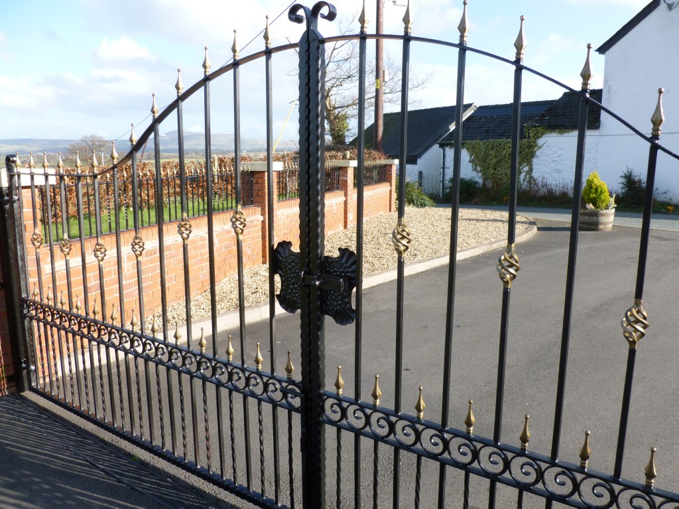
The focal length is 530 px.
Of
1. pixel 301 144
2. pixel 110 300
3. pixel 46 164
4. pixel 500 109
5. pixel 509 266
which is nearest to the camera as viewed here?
pixel 509 266

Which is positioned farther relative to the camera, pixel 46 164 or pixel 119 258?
pixel 46 164

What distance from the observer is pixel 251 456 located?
3725 millimetres

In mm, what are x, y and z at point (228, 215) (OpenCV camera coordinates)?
(-1762, -626, 8414)

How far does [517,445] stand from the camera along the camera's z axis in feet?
12.7

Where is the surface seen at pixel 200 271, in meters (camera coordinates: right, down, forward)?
(-2.06, 0.25, 7.86)

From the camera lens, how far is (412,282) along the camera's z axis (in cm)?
923

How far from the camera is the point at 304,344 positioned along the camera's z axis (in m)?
2.71

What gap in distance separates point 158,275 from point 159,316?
545 mm

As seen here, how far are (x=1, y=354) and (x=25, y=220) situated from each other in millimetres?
1169

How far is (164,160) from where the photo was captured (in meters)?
11.7

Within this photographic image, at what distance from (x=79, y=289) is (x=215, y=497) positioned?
3334 mm

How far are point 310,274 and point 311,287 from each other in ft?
0.22

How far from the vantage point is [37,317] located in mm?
4367

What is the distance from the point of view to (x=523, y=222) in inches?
614

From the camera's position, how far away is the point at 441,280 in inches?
368

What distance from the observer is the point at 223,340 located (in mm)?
6273

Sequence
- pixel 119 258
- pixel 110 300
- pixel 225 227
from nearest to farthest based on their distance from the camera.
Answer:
pixel 119 258, pixel 110 300, pixel 225 227

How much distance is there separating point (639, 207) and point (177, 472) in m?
20.7

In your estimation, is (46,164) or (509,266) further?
(46,164)

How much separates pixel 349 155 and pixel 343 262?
12.0 metres

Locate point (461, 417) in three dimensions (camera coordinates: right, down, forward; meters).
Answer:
(1.01, 1.35, 4.38)

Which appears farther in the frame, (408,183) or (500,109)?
(500,109)
